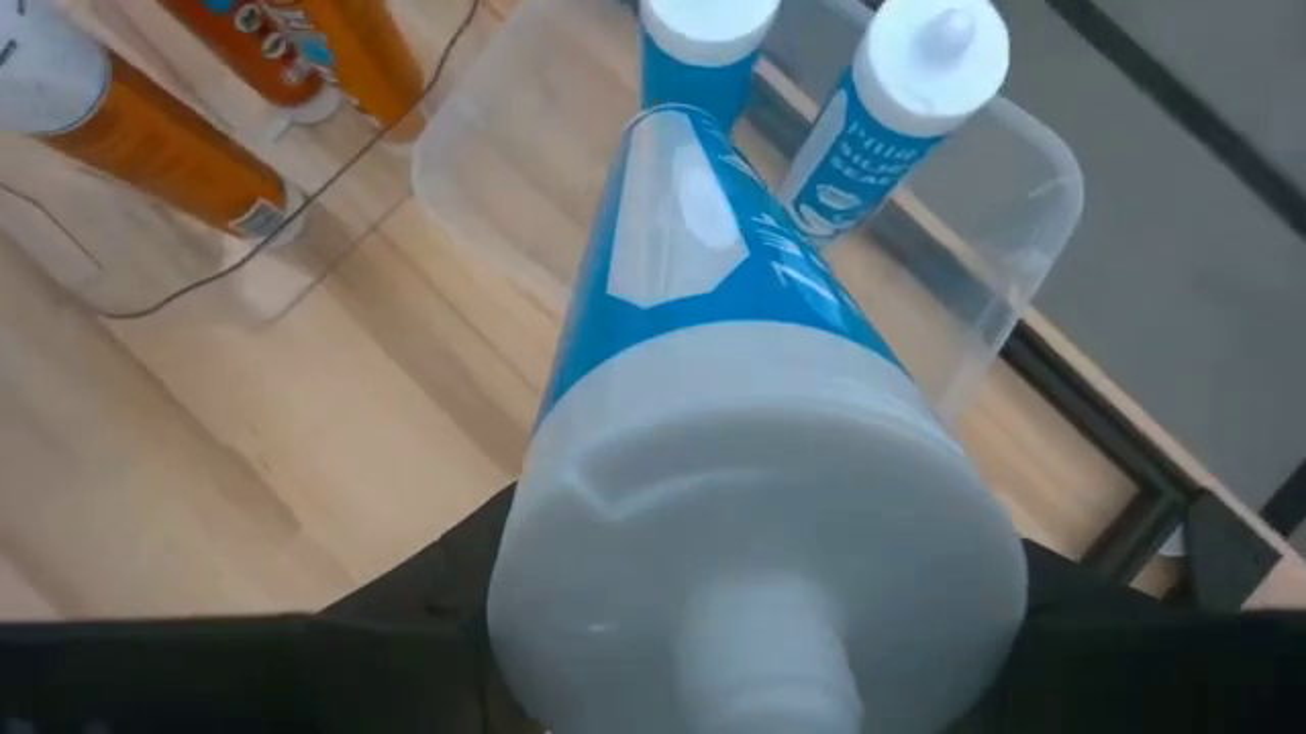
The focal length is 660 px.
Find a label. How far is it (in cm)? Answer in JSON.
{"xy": [854, 160], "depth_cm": 26.1}
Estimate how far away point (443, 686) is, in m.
0.052
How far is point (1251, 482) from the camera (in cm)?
133.0
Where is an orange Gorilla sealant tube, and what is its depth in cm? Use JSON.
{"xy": [84, 100], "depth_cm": 25.4}
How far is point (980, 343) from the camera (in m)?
0.286
